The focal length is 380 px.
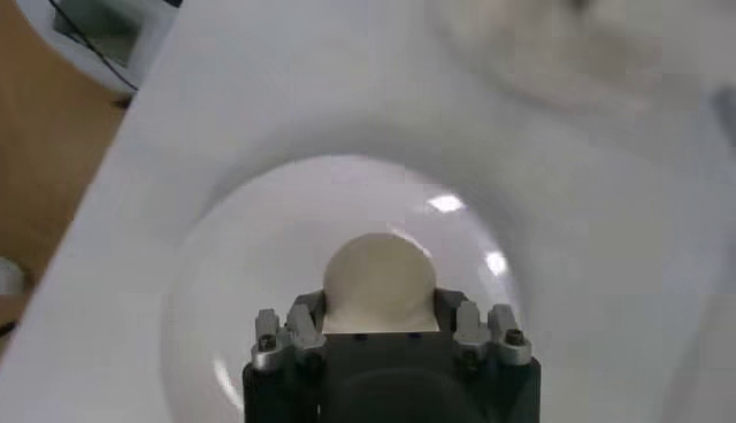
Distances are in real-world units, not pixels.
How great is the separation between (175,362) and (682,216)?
0.50 meters

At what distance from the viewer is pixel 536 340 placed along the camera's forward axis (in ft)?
1.22

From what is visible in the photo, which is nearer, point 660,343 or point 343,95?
point 343,95

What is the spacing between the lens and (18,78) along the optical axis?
969 millimetres

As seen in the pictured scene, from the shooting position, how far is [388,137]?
350 mm

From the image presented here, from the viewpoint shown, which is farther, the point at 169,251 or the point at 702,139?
the point at 702,139

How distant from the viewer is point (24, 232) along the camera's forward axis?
98.3 cm

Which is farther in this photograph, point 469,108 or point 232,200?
point 469,108

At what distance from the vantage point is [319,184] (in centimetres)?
32.3

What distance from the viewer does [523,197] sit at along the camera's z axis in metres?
0.37

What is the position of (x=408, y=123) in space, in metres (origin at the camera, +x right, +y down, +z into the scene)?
(0.035, -0.088, 0.352)

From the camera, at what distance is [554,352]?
0.37 metres

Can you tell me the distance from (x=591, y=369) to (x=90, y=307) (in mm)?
475

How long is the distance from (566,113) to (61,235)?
1187 mm

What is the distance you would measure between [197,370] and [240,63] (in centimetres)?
27.0

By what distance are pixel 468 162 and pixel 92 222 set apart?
13.39 inches

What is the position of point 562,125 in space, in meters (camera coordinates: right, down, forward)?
(0.188, -0.091, 0.369)

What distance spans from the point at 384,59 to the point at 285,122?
10.8cm

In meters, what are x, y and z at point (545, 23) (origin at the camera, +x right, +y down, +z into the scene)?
(0.168, -0.187, 0.361)

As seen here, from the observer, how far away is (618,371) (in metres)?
0.38

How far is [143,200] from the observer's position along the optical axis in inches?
12.95
